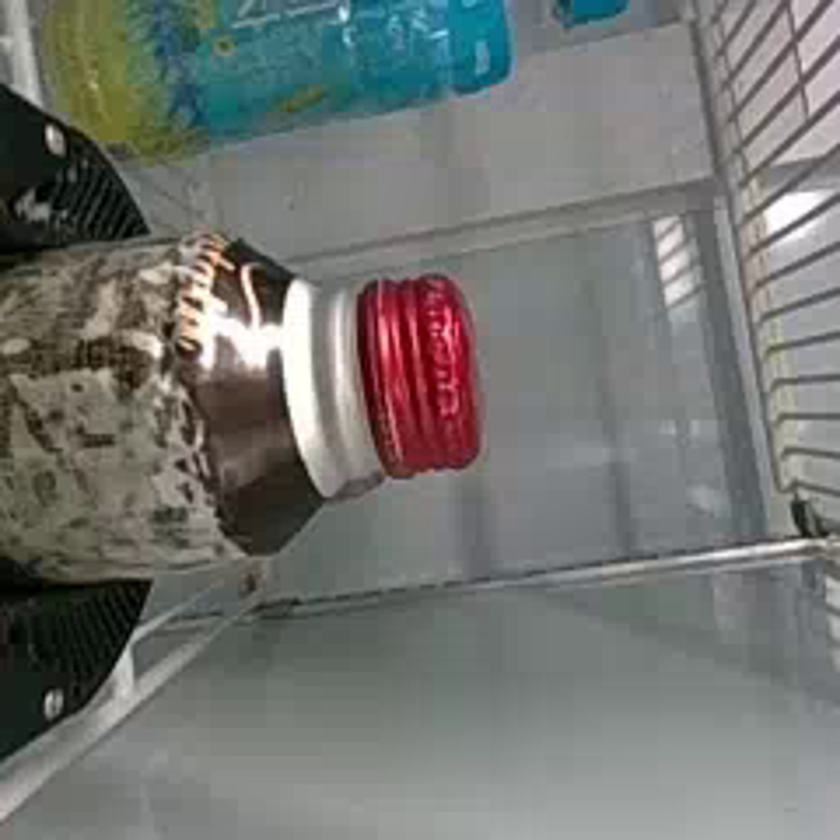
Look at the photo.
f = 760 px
**Question:** To look directly at the red-capped bottle at pixel <78, 414>, should a person sharing the camera's viewpoint turn left or right?
**Answer:** left

**Question:** For the slowest grab of the red-capped bottle at pixel <78, 414>, should the gripper parked at the right or left edge of the picture be used?
**Answer:** right

